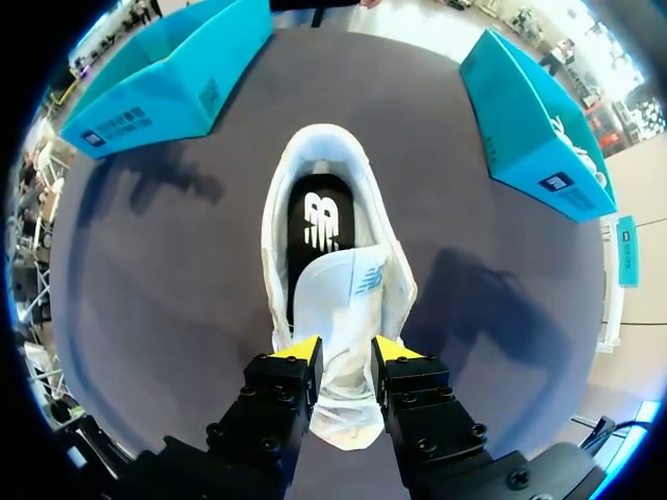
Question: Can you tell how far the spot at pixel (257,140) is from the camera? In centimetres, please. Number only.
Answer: 22.7

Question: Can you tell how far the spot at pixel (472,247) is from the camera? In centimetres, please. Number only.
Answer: 25.0

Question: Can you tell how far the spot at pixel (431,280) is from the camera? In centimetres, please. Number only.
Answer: 23.7

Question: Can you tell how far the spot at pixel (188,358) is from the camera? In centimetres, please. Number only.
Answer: 19.0

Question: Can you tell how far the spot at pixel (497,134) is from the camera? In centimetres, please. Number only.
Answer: 23.7

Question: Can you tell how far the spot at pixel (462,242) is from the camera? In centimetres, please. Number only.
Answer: 24.8

